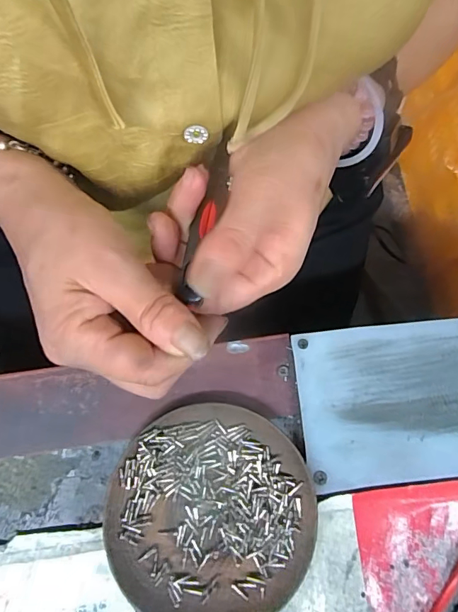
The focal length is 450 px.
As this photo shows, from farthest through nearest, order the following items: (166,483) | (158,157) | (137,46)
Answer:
(166,483) > (158,157) > (137,46)

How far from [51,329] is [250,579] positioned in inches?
6.86

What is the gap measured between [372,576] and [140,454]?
0.494 feet

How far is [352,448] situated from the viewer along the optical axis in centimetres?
26.6

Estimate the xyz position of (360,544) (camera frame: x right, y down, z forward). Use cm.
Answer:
(7.7, 13.9, 26.2)

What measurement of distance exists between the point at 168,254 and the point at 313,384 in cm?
11.9

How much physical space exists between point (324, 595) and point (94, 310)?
0.207 m

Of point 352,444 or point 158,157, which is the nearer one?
point 158,157

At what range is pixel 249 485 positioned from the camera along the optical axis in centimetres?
25.8

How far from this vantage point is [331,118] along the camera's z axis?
0.230m

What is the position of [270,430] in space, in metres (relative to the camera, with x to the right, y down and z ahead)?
(0.025, 0.073, 0.262)

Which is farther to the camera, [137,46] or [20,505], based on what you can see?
[20,505]

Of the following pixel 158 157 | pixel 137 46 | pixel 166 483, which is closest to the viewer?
pixel 137 46

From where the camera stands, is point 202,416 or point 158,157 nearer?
point 158,157

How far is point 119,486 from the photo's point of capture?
0.835 ft

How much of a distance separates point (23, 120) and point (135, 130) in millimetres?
50

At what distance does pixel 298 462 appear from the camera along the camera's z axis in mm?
258

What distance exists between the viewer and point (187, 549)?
10.01 inches

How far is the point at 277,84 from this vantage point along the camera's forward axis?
0.211 metres

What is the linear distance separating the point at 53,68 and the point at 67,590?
26.7 centimetres

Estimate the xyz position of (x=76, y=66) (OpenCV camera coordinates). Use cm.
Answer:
(-6.4, -10.1, 18.8)

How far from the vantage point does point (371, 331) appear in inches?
10.97

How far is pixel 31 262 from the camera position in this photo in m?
0.197
